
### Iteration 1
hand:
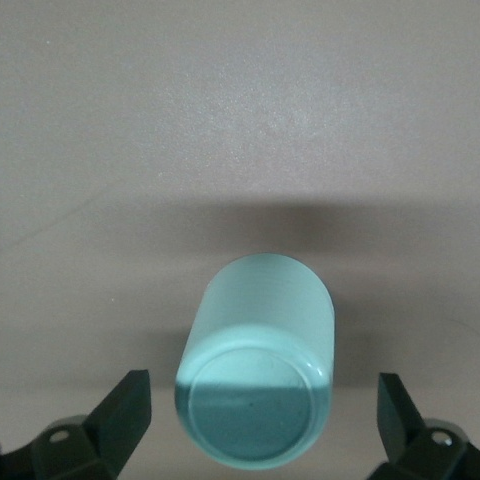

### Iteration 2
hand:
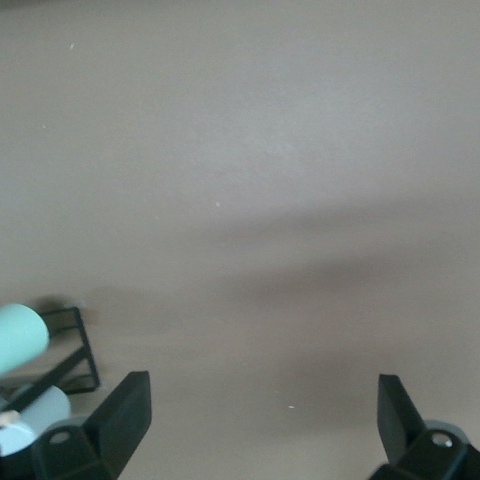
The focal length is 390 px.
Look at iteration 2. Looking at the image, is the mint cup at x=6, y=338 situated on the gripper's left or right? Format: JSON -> {"result": "left"}
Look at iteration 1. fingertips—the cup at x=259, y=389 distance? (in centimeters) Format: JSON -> {"result_cm": 2.8}
